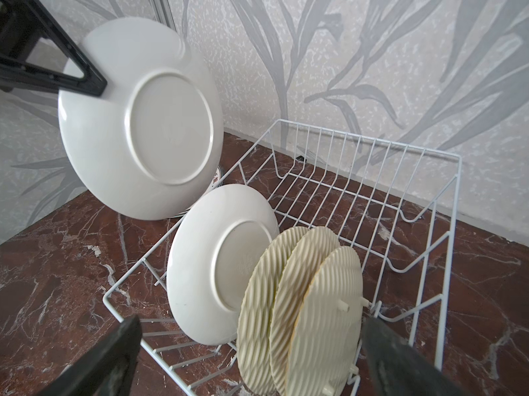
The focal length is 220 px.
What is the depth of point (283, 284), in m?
0.210
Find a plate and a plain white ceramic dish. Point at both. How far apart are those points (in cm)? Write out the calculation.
Plate: at (255, 315), depth ≈ 20.7 cm
Plain white ceramic dish: at (142, 136), depth ≈ 19.9 cm
Difference across the image ≈ 18.3 cm
Depth difference = 20.7 − 19.9 = 0.8 cm
Distance = √(difference across the image² + depth difference²) = √(18.3² + 0.8²) = 18.3 cm
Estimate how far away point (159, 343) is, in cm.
34.0
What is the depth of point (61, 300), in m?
0.409
